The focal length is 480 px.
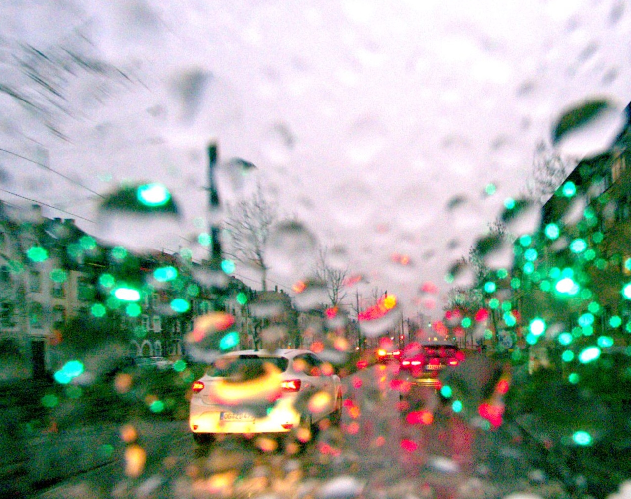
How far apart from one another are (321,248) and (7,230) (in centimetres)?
3381

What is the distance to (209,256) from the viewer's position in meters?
13.2

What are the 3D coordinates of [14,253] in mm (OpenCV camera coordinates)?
(-26452, 1014, 51670)

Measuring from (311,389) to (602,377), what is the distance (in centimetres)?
1086

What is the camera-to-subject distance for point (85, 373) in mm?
39840

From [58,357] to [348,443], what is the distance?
183 feet

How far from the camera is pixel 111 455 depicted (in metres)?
7.42

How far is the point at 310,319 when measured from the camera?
7102cm

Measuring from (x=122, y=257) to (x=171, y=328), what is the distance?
69159 mm

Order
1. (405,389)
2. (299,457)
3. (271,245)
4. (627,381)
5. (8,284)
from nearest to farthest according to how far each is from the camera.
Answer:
(299,457) < (405,389) < (627,381) < (271,245) < (8,284)

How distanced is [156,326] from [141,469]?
69.0 meters

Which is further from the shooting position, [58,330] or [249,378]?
[58,330]

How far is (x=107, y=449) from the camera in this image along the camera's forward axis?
25.0 ft

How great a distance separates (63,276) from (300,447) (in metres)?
56.5

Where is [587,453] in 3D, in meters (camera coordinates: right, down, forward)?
(3.21, 2.36, 4.90)

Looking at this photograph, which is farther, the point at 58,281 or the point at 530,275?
the point at 58,281

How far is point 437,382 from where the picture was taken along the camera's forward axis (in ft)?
35.6

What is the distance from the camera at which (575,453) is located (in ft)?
16.4

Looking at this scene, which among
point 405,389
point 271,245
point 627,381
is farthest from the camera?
point 271,245

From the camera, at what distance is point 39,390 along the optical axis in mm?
23544

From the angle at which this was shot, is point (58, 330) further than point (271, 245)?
Yes

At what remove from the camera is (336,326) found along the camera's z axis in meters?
30.6

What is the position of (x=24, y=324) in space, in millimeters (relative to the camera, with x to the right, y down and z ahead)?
(-26022, 7348, 50910)
